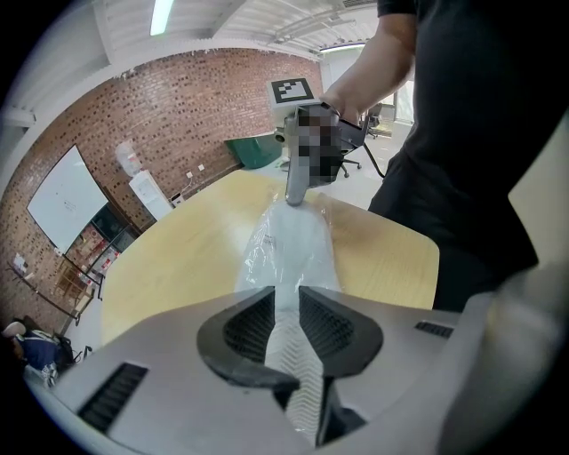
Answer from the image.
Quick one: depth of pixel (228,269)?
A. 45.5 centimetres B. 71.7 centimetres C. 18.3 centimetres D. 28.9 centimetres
C
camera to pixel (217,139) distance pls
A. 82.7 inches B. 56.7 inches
A
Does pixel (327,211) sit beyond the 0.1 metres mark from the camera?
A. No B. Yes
B
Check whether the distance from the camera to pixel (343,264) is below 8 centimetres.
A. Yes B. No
B
